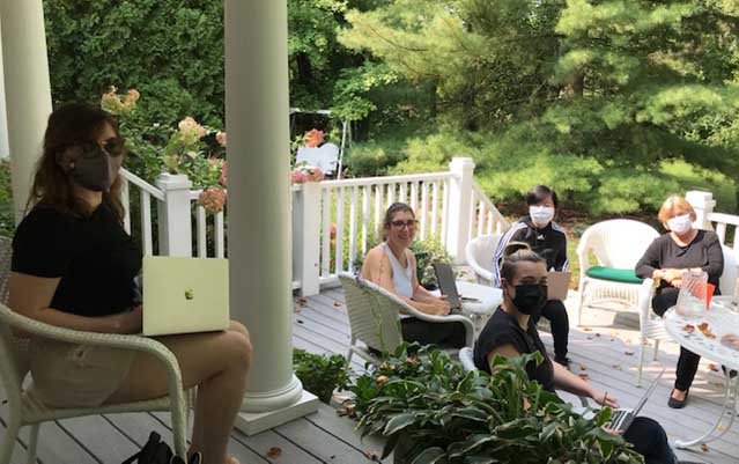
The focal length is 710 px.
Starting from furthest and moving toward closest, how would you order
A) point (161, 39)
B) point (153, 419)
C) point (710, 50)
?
point (161, 39) → point (710, 50) → point (153, 419)

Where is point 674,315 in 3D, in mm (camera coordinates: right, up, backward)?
(1475, -402, -3420)

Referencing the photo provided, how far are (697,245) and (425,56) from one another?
5.57m

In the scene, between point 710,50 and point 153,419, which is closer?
point 153,419

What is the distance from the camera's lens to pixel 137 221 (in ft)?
16.9

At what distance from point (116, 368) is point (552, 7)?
885 centimetres

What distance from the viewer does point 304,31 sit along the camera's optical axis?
39.9 ft

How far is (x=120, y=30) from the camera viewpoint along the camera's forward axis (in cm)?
1073

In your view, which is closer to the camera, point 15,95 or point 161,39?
point 15,95

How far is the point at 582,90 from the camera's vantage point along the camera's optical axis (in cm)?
954

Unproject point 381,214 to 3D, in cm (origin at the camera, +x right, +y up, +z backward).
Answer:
(9, 14, -571)

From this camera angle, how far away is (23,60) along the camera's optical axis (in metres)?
3.82

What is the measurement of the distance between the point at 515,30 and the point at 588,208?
2.65 meters

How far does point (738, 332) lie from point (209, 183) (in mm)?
3242

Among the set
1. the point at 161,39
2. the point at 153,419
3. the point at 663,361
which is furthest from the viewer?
the point at 161,39

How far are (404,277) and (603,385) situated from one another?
1.36 m

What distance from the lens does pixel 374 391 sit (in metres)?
1.95

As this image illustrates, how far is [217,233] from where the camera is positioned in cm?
486

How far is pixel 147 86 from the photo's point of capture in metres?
11.0

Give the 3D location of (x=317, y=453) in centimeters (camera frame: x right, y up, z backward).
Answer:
(-18, -77, -247)

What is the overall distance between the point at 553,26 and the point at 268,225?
7887mm

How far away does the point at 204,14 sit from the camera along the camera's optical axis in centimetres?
1108

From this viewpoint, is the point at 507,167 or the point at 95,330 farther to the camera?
the point at 507,167
